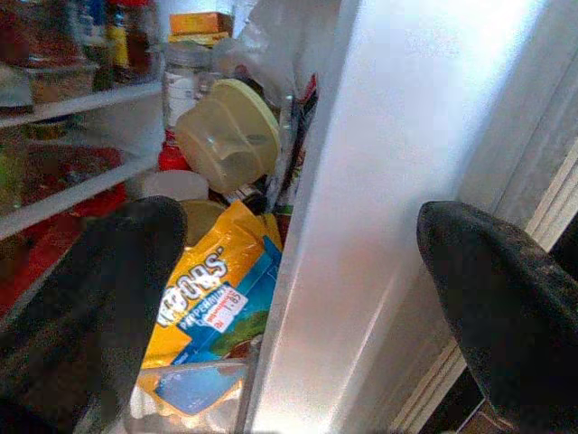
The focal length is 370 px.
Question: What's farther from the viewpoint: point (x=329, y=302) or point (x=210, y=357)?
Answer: point (x=210, y=357)

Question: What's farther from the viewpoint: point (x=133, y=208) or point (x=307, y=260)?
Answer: point (x=307, y=260)

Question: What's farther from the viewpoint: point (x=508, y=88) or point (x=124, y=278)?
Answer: point (x=508, y=88)

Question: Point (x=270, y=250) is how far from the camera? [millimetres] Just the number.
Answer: 175

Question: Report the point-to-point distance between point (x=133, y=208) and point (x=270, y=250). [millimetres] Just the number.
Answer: 100

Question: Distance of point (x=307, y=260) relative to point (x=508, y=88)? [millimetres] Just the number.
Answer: 68

